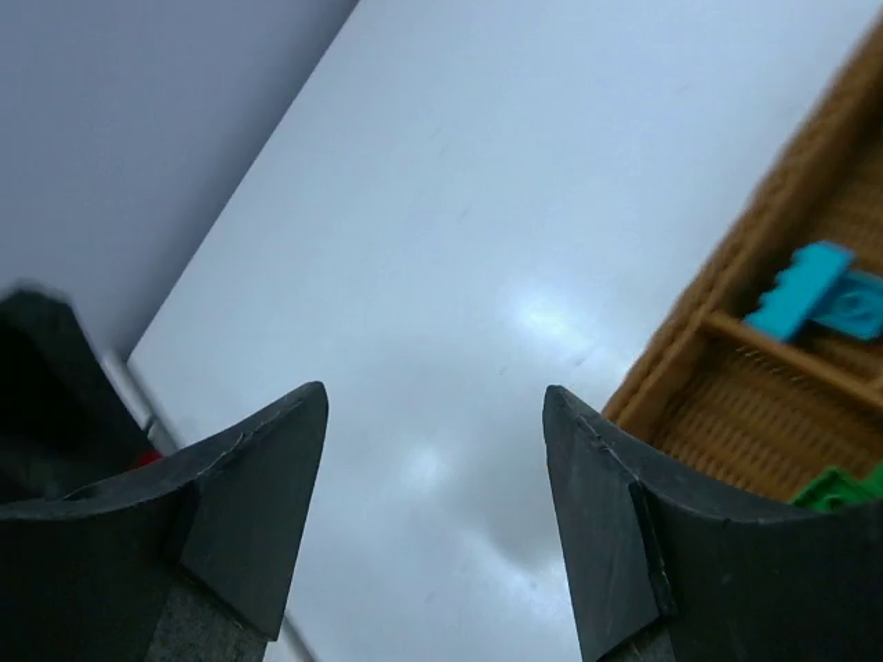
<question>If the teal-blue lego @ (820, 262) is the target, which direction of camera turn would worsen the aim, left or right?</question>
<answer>left</answer>
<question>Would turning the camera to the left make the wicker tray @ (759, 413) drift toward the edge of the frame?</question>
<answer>yes</answer>
